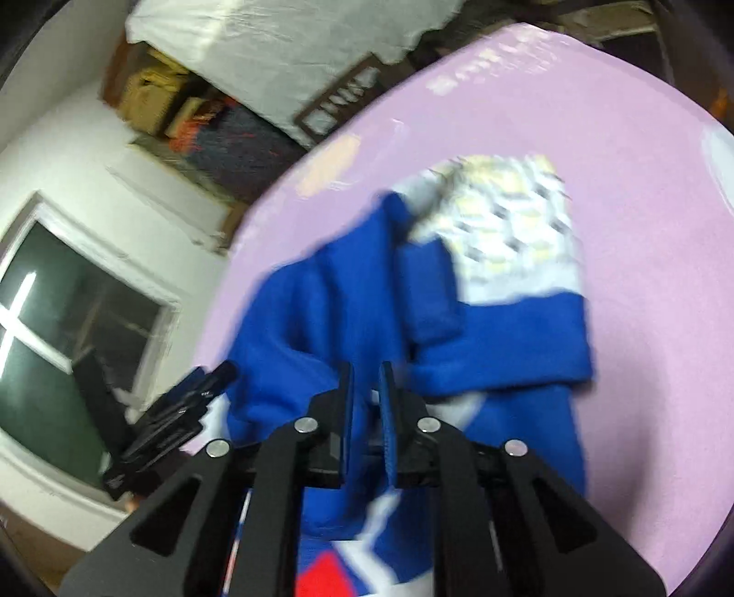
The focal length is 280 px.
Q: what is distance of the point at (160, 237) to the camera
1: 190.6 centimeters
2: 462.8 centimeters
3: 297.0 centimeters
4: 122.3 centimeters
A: 4
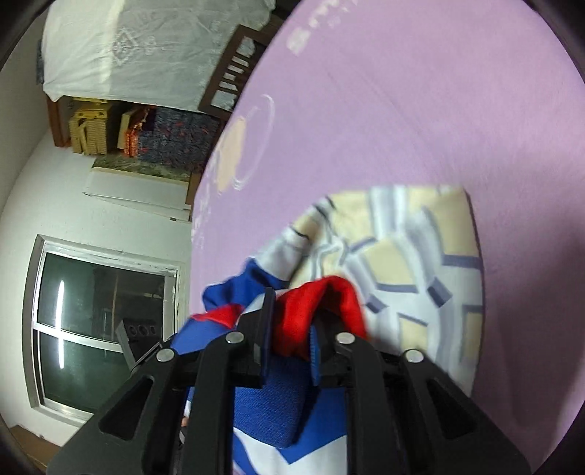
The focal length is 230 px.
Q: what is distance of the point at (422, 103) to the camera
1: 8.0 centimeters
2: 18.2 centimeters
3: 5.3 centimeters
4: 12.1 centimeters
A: 1
